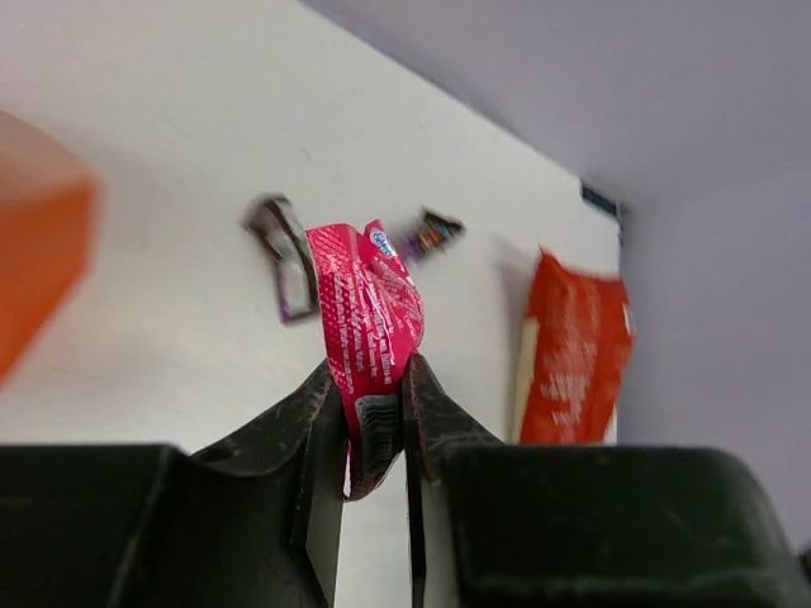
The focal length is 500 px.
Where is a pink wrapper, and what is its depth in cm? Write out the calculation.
Location: (373, 313)
Edges: (329, 364), (413, 351)
Size in the image = √((413 − 329)² + (364 − 351)²) = 85 px
Actual size ≈ 2.2 cm
Distance = focal length × actual size / size in the image = 500 × 2.2 / 85 = 12.9 cm
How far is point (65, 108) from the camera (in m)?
0.410
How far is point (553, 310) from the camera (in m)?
0.622
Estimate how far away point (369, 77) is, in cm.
59.6
